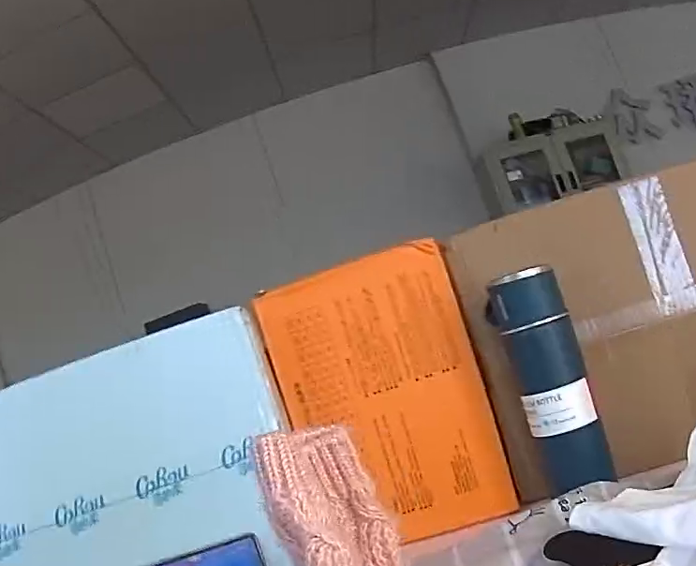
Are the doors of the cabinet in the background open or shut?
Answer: Shut
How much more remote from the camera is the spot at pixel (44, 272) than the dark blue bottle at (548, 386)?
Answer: 12.4 feet.
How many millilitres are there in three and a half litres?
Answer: There are 3,500 millilitres in three and a half litres.
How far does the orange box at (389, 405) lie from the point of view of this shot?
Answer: 2.2 feet.
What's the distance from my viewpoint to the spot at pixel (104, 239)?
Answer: 14.4 feet.
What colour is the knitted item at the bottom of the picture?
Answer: Pink
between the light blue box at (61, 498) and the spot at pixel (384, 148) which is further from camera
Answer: The spot at pixel (384, 148).
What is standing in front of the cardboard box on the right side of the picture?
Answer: It is a bottle with a white label around it.
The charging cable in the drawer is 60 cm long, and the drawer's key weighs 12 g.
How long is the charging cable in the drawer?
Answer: 60 cm
